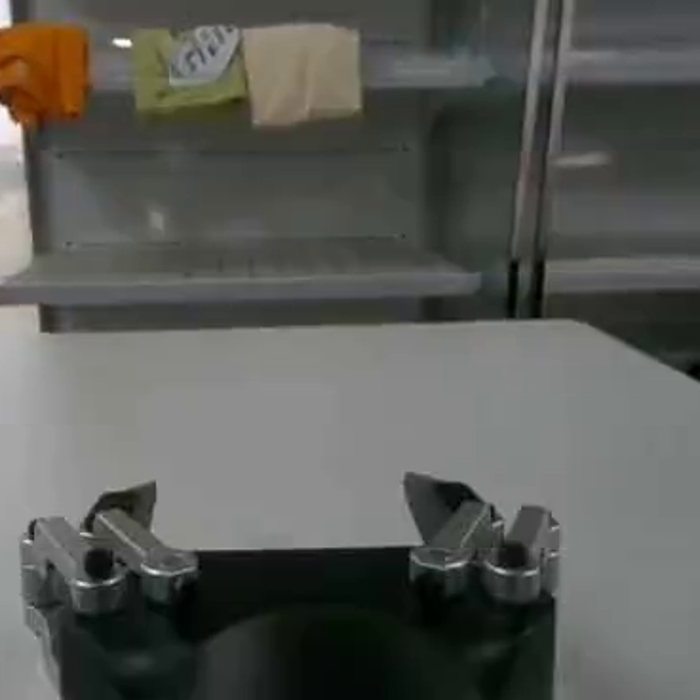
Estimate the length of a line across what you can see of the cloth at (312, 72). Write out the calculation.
Physical span ≈ 18.8 cm
Endpoints: (247, 79), (359, 68)
Span in pixels = √((359 - 247)² + (79 - 68)²) = 113 px
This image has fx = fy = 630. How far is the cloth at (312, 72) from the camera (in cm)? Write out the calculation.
Distance from the camera = focal length × physical span / span in pixels = 630 × 18.8 / 113 = 104.8 cm
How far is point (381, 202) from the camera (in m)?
1.477
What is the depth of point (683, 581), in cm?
25.5
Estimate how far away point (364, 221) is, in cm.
149.2
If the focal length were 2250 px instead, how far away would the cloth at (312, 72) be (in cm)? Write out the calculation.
Distance from the camera = focal length × physical span / span in pixels = 2250 × 18.8 / 113 = 374.3 cm
